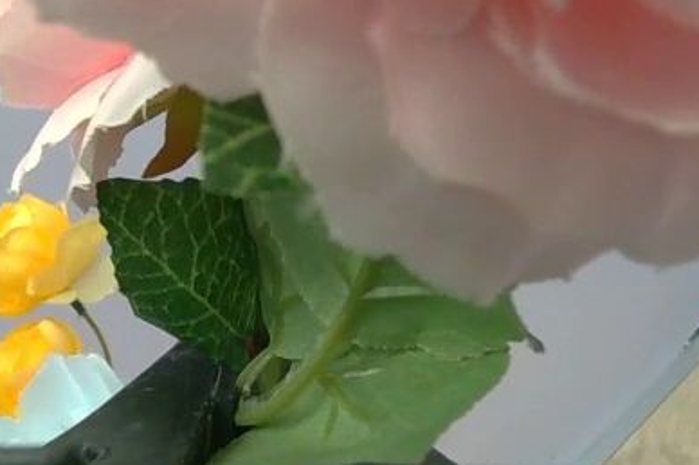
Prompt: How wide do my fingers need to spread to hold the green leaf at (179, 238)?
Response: 0.7 inches

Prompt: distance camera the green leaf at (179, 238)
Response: 3.8 inches

